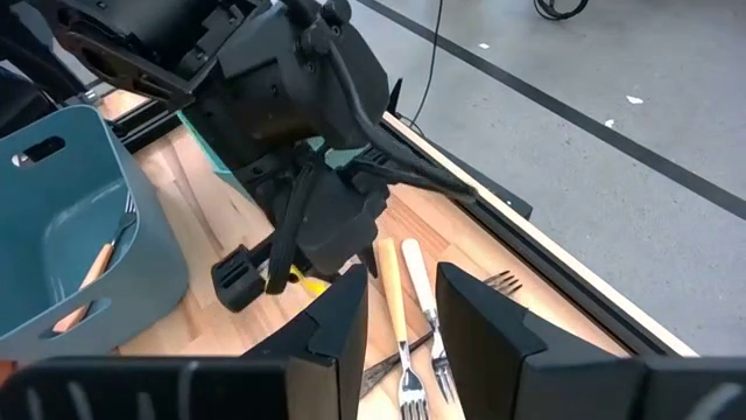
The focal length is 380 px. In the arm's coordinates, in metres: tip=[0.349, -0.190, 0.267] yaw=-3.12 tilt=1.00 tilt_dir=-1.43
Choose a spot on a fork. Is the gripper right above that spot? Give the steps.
Fork: at (413, 401)
Spot straight below the gripper: (437, 413)
Offset right in the image ≈ -0.020 m
Offset up in the image ≈ 0.009 m
Image right, in the arm's axes = (cos(yaw), sin(yaw)) = (cos(-3.12), sin(-3.12)) = (-1.000, -0.022)
Image up, in the arm's axes = (-sin(yaw), cos(yaw)) = (0.022, -1.000)
Move = offset right × image right + offset up × image up = -0.020 × (-1.000, -0.022) + 0.009 × (0.022, -1.000) = (0.020, -0.009) m
Target = tip + move = (0.349, -0.190) + (0.020, -0.009) = (0.369, -0.199) m
Length of the move = √(0.020² + (-0.009)²) = 0.022 m
Lined up (within 0.02 m)? 0.022 ≥ 0.02, so no
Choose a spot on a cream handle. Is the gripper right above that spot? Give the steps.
Cream handle: at (387, 249)
Spot straight below the gripper: (437, 413)
Offset right in the image ≈ -0.039 m
Offset up in the image ≈ 0.158 m
Image right, in the arm's axes = (cos(yaw), sin(yaw)) = (cos(-3.12), sin(-3.12)) = (-1.000, -0.022)
Image up, in the arm's axes = (-sin(yaw), cos(yaw)) = (0.022, -1.000)
Move = offset right × image right + offset up × image up = -0.039 × (-1.000, -0.022) + 0.158 × (0.022, -1.000) = (0.042, -0.157) m
Target = tip + move = (0.349, -0.190) + (0.042, -0.157) = (0.391, -0.347) m
Length of the move = √(0.042² + (-0.157)²) = 0.163 m
Lined up (within 0.02 m)? 0.163 ≥ 0.02, so no
